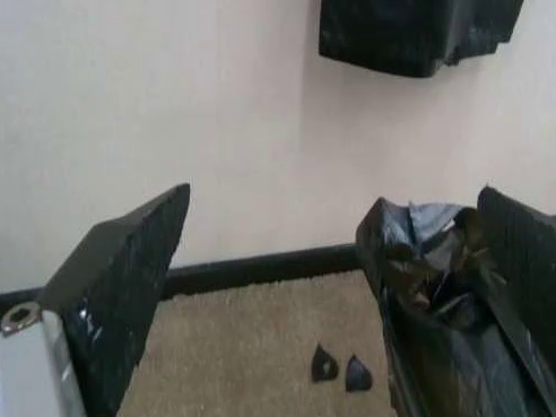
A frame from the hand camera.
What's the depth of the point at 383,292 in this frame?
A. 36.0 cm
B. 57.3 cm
A
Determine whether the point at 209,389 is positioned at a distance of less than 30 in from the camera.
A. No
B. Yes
B
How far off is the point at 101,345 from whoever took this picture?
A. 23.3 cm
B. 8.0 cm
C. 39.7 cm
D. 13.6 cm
B
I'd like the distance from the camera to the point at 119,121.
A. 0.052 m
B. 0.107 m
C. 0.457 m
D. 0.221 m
C
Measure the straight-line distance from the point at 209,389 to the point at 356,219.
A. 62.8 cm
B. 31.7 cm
B
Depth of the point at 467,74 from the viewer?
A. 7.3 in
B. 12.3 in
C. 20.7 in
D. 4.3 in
C
